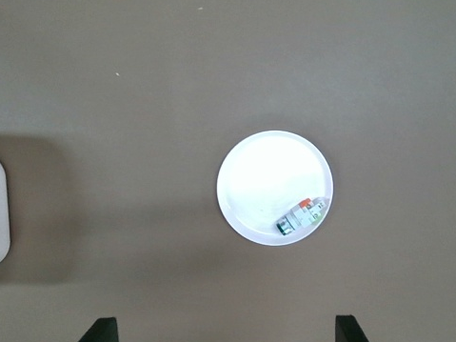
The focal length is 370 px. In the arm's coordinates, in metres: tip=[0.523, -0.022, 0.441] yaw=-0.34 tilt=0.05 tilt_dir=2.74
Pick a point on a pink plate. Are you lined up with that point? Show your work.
Pink plate: pixel (259, 188)
Spot straight below the gripper: (256, 194)
Offset right in the image ~ 0.006 m
Offset up in the image ~ 0.011 m
Image right, in the arm's axes = (cos(yaw), sin(yaw)) = (cos(-0.34), sin(-0.34)) = (0.943, -0.333)
Image up, in the arm's axes = (-sin(yaw), cos(yaw)) = (0.333, 0.943)
Move = offset right * image right + offset up * image up = 0.006 * (0.943, -0.333) + 0.011 * (0.333, 0.943) = (0.009, 0.008) m
New position = tip + move = (0.523, -0.022) + (0.009, 0.008) = (0.532, -0.014) m
Length of the move = sqrt(0.009**2 + 0.008**2) = 0.012 m
Lined up (within 0.02 m)? 0.012 < 0.02, so yes
